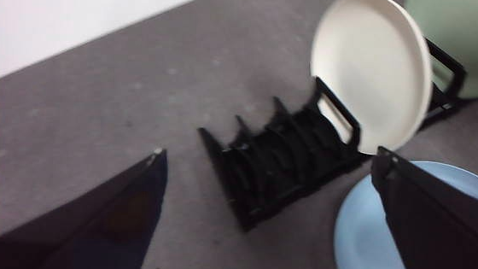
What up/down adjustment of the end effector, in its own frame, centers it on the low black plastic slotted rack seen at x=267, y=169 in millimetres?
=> down 215
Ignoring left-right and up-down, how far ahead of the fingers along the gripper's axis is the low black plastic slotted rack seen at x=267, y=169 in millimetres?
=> 324
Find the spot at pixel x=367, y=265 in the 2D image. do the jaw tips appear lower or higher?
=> higher
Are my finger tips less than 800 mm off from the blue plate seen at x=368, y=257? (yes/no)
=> yes
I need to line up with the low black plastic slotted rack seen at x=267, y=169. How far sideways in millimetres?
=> left 5
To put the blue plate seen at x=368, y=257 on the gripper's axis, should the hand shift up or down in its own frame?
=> down
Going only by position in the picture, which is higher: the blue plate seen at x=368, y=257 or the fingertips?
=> the fingertips
